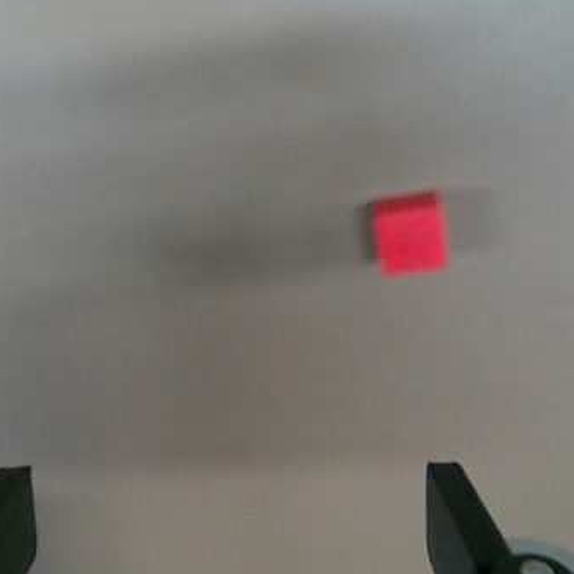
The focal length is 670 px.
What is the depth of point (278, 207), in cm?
39.5
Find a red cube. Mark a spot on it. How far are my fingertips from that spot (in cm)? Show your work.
Where the fingertips would meet: pixel (231, 476), depth ≈ 16.4 cm
Red cube: pixel (411, 223), depth ≈ 35.4 cm
Forward = object depth - fingertip depth = 35.4 - 16.4 = 19.0 cm
Right of the fingertips ≈ 8.3 cm
Down from the fingertips ≈ -6.5 cm
Straight-line distance = sqrt(forward^2 + right^2 + down^2) = sqrt(19.0^2 + 8.3^2 + (-6.5)^2) = 21.7 cm
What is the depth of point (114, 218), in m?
0.415
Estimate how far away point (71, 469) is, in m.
0.489
